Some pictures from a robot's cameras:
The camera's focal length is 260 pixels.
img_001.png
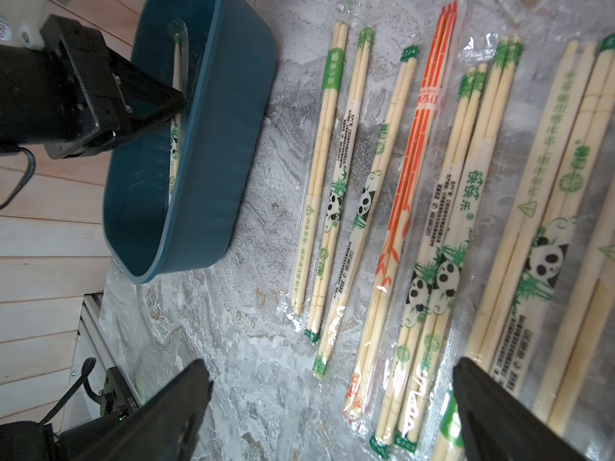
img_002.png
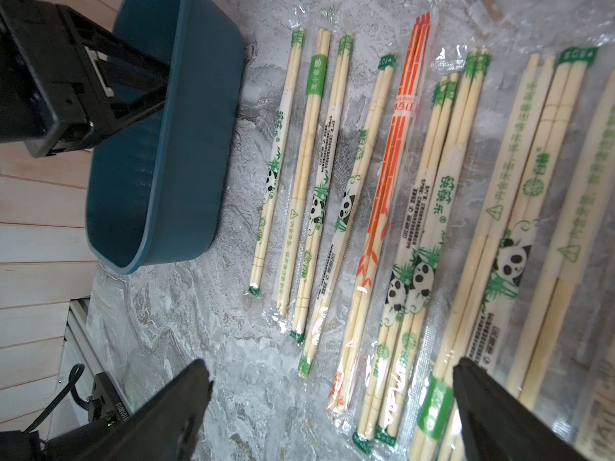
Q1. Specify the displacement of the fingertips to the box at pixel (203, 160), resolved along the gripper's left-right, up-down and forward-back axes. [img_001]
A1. 10.1 cm left, 4.4 cm up, 13.1 cm forward

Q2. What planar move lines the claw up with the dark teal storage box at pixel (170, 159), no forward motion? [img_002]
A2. 12.5 cm left, 4.4 cm up

